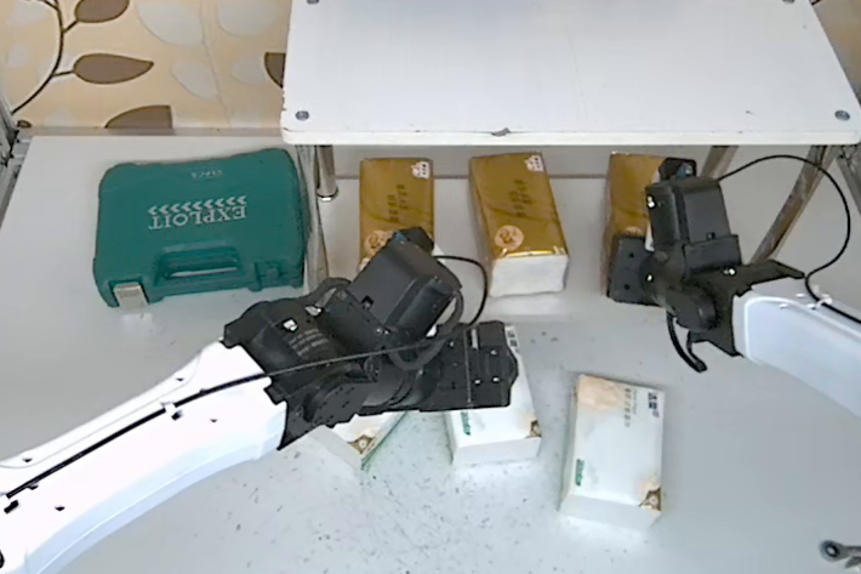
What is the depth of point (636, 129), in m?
0.754
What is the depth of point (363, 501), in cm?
90.6
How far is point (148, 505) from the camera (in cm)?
48.9
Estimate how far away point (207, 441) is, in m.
0.497
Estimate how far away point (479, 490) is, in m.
0.914
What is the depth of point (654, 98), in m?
0.773
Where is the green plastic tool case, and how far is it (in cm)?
(171, 227), 106.6 cm
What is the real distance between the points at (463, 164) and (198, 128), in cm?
43.3
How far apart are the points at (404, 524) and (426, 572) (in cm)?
4.9
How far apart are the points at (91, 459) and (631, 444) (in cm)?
59.2
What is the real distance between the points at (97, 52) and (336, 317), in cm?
71.6
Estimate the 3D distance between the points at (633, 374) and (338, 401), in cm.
53.9
